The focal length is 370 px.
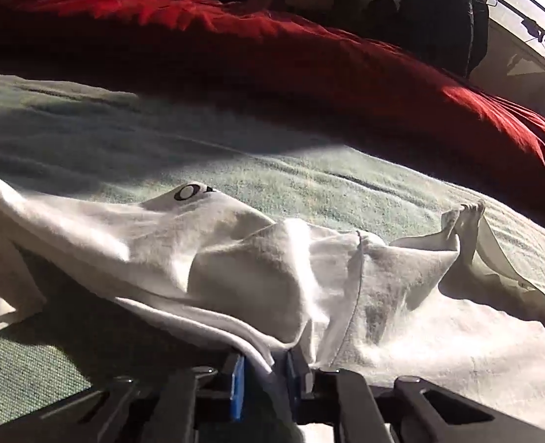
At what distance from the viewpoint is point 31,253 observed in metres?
0.163

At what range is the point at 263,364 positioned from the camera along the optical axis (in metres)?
0.127

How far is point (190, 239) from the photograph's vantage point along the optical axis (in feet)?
0.550

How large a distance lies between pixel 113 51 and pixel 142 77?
0.216 ft

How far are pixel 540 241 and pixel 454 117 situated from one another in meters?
0.232

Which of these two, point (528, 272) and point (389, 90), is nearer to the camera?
point (528, 272)

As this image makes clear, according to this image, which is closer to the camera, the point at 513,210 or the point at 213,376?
the point at 213,376

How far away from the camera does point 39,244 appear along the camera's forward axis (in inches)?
5.84

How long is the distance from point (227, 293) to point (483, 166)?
55.8 cm

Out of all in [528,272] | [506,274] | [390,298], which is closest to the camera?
[390,298]

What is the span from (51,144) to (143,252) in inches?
7.64

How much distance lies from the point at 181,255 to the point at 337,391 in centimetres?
9.9

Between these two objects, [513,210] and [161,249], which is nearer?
[161,249]

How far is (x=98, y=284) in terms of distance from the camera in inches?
6.06

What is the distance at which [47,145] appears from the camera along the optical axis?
26.7cm

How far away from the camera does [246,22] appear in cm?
51.0

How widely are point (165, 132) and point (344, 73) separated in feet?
0.945

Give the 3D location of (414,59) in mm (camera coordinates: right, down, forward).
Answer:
(315, -370, 725)

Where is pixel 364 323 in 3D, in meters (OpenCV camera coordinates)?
(0.048, 0.052, 0.181)

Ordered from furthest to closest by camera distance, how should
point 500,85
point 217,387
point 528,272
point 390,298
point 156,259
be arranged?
point 500,85 > point 528,272 > point 390,298 > point 156,259 > point 217,387

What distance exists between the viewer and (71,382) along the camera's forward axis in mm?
124

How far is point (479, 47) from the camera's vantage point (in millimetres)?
1602

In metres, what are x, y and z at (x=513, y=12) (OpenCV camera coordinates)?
(1.567, -1.443, 1.736)
